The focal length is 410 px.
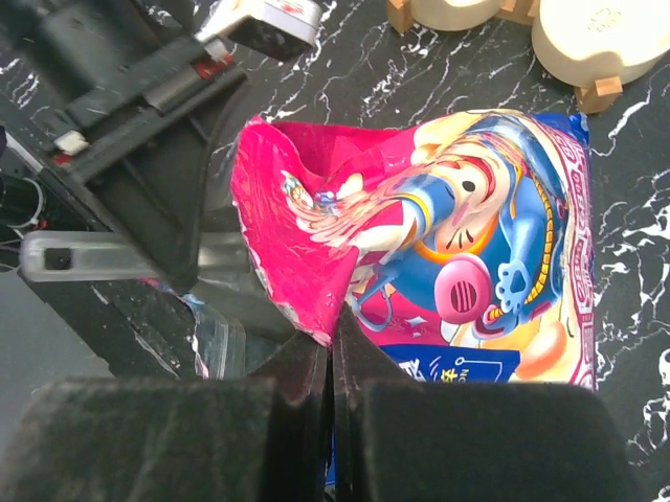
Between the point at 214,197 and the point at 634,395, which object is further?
the point at 214,197

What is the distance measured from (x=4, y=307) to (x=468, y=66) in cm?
64.3

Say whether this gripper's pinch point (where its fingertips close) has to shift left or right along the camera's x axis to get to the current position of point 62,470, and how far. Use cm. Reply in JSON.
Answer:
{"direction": "left", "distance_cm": 1.8}

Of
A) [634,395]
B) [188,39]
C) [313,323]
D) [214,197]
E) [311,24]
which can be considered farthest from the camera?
[214,197]

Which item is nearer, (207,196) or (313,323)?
(313,323)

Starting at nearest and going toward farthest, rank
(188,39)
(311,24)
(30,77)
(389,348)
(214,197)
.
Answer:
(389,348) → (188,39) → (311,24) → (214,197) → (30,77)

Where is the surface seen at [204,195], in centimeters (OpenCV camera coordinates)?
(-7.0, -3.2, 21.9)

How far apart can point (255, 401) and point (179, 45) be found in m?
0.20

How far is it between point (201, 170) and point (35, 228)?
0.44m

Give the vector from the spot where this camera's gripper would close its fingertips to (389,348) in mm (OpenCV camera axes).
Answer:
(22, 16, 6)

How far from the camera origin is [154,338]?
0.48 metres

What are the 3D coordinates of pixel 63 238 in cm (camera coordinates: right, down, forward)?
(-13.4, -0.8, 19.9)

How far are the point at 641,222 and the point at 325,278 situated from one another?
16.09 inches

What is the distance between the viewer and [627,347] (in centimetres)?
38.0

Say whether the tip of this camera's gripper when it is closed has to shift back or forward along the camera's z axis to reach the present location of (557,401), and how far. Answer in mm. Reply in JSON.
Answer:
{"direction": "back", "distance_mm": 117}

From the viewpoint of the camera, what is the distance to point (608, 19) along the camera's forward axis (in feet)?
1.29

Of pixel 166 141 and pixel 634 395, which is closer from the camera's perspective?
pixel 166 141

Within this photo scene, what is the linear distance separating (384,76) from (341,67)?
0.171ft

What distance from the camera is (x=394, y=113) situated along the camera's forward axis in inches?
17.87

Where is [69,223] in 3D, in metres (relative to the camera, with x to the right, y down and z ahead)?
(-0.339, -0.041, 0.518)

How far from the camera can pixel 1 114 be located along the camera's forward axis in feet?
1.87

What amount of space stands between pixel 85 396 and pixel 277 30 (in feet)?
0.77

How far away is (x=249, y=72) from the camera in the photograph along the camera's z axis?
1.633 feet

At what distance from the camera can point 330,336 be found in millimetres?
104

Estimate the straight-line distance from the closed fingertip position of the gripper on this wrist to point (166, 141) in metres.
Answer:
0.12

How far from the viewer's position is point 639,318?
38.1 cm

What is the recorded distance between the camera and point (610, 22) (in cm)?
39.1
